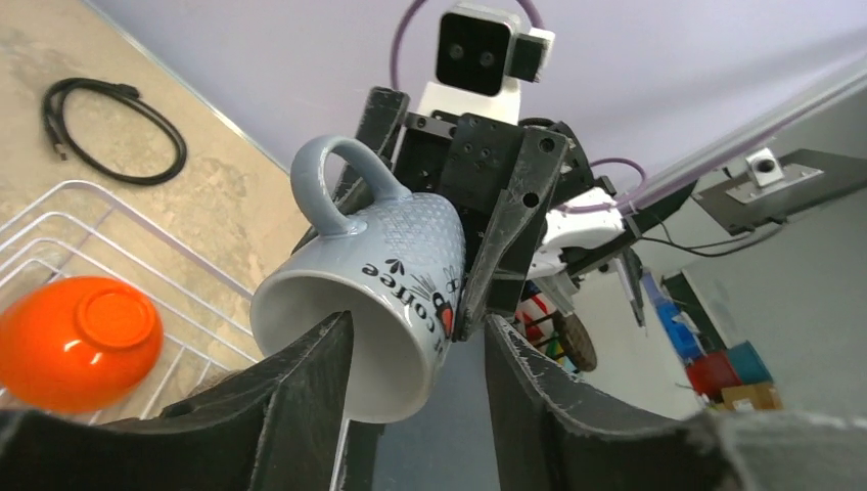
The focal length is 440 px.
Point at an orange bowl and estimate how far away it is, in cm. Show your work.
Location: (82, 327)
Edge pixels: (81, 277), (81, 411)
Size in the image = 411 − 277 = 134 px
True size ≈ 10.1 cm
Depth = focal length × true size / size in the image = 440 × 10.1 / 134 = 33.2 cm
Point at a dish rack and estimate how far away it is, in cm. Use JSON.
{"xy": [80, 234], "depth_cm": 42.7}
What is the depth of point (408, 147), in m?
0.26
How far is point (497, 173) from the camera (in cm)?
23.9
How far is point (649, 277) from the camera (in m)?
2.46
